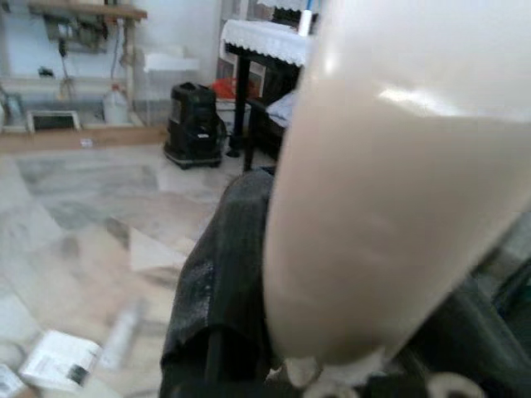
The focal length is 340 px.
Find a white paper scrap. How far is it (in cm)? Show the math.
Pixel: (59, 357)
Endpoints: (33, 348), (87, 375)
Apparent span = √((87 − 33)² + (375 − 348)²) = 60 px
Physical span ≈ 14.7 cm
Distance from the camera = focal length × physical span ÷ apparent span = 340 × 14.7 ÷ 60 = 83.3 cm
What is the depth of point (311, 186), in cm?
7.0
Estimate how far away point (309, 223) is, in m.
0.07
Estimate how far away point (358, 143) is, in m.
0.06
